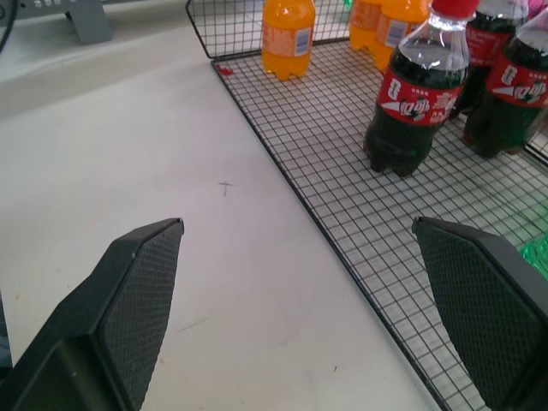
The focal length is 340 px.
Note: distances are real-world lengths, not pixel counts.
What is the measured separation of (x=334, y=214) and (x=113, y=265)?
24.4 cm

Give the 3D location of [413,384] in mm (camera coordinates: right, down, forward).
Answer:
(91, 113, 210)

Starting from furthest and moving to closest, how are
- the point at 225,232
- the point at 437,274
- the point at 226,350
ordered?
the point at 225,232 > the point at 226,350 > the point at 437,274

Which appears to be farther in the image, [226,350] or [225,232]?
[225,232]

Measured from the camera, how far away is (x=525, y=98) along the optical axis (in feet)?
0.951

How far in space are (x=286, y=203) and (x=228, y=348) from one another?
13.2 centimetres

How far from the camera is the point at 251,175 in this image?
1.051ft

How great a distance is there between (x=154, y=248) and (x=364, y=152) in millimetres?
308

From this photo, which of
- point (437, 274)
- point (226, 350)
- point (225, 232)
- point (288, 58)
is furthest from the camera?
point (288, 58)

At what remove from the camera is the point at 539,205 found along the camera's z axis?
12.34 inches

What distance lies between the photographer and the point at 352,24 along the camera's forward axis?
0.473 meters

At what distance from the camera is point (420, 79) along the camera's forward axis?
9.87 inches

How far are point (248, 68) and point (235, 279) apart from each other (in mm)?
309

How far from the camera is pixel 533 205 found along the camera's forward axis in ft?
1.030

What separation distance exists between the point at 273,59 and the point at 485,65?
227 millimetres

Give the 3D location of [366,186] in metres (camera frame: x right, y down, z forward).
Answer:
(0.093, -0.018, 0.321)

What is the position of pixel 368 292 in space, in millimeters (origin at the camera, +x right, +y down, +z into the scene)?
(74, 65, 250)

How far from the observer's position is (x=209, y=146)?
342mm

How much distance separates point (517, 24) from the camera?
1.000 ft

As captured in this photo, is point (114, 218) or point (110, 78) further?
point (110, 78)

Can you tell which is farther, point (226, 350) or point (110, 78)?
point (110, 78)

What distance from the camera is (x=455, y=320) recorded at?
0.079m

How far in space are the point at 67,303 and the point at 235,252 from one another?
0.206 m
